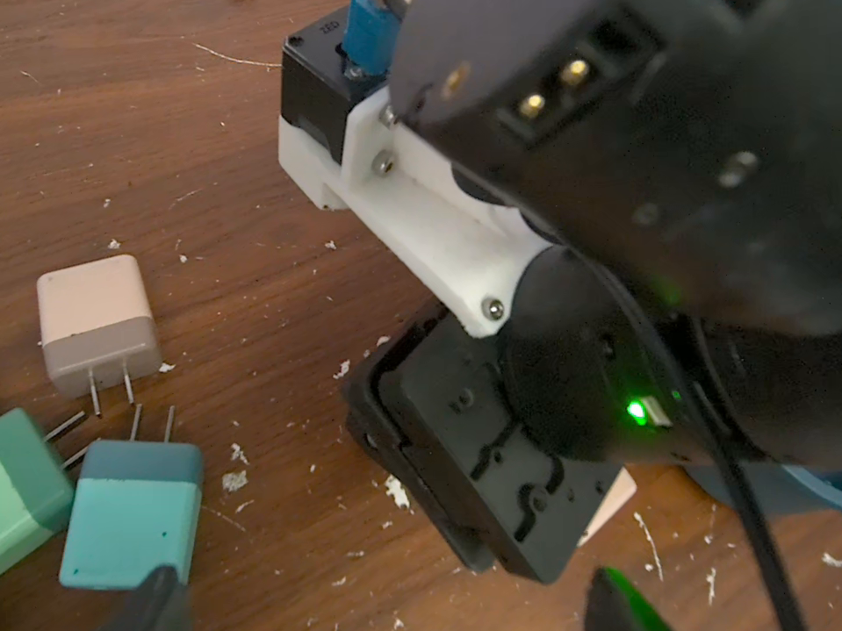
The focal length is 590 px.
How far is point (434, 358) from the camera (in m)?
0.152
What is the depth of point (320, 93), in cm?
15.9
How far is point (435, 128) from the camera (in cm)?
7.4
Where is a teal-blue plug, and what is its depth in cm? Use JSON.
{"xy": [140, 480], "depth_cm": 21.3}
